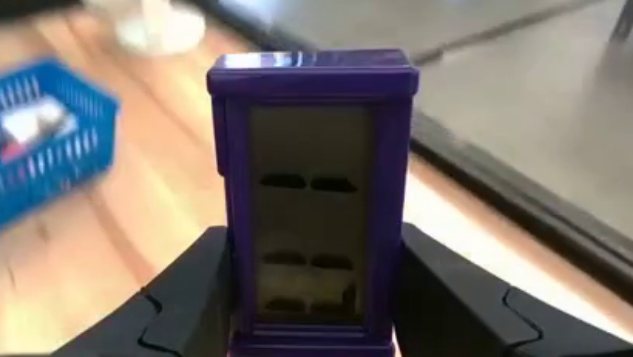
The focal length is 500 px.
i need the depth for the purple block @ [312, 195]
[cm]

That's 9.5cm.

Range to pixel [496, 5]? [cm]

About 285.6cm from the camera.

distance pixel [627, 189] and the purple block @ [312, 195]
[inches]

My estimate is 76.6in.

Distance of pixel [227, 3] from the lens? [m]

Looks like 0.607m.

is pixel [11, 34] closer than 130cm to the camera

Yep.

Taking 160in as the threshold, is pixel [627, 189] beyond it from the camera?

Nope.

